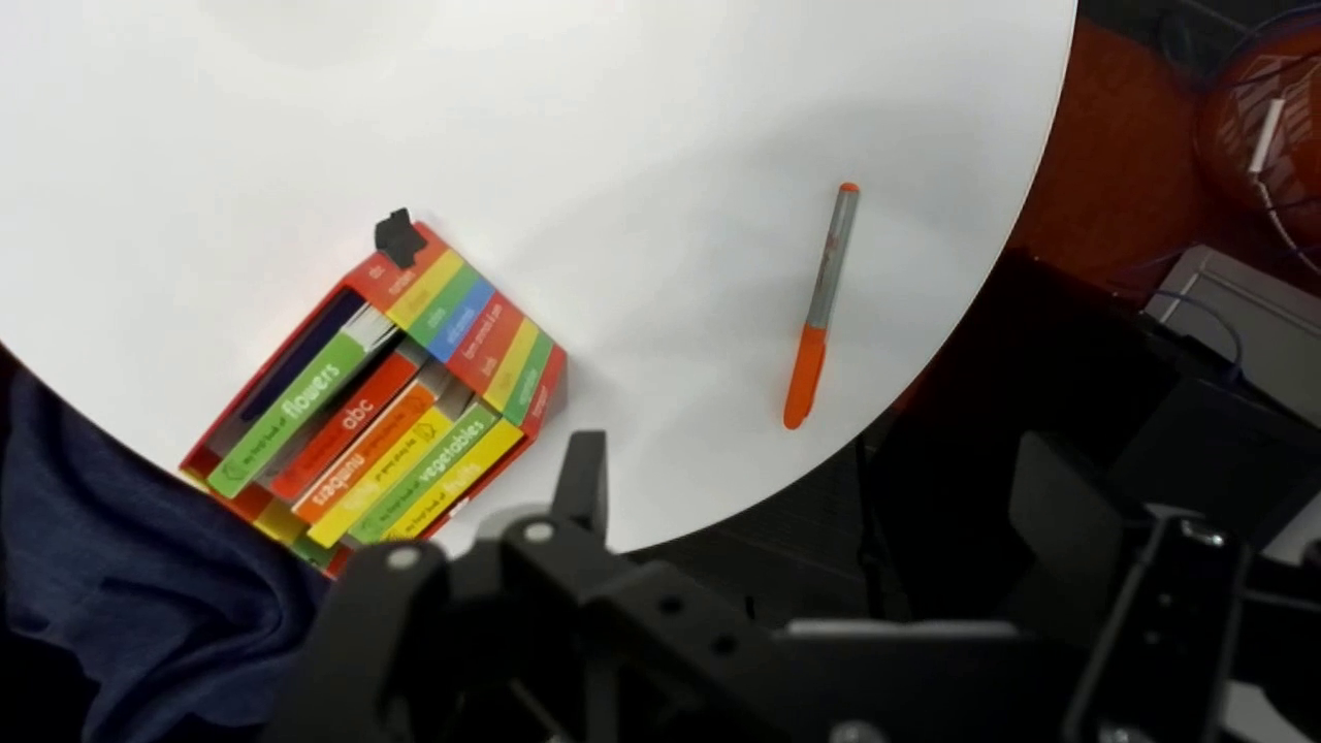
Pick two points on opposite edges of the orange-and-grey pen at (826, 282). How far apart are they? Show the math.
Actual span ≈ 13.8 cm
Endpoints: (793, 428), (850, 183)
Apparent span = √((850 − 793)² + (428 − 183)²) = 252 px
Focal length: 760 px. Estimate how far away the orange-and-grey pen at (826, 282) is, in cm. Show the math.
Depth = focal length × actual span / apparent span = 760 × 13.8 / 252 = 41.6 cm
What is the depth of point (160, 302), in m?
0.421
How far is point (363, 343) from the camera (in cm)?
29.1
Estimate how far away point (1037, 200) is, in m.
1.134
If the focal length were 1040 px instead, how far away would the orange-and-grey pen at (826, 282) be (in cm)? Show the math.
Depth = focal length × actual span / apparent span = 1040 × 13.8 / 252 = 57.0 cm
